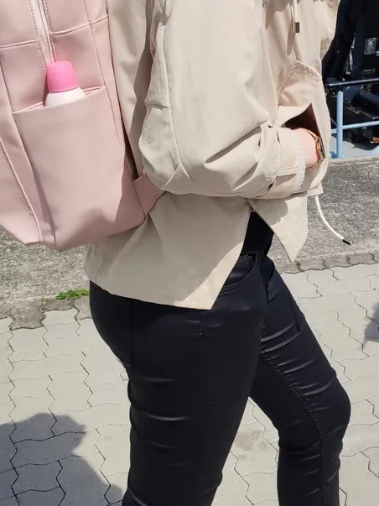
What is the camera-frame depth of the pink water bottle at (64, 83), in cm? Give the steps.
Edge pixels: (64, 60), (64, 104)
True size across the view: about 6.8 cm
Apparent size = 104 - 60 = 44 px
Focal length: about 830 px
Depth = focal length * true size / apparent size = 830 * 6.8 / 44 = 128.3 cm
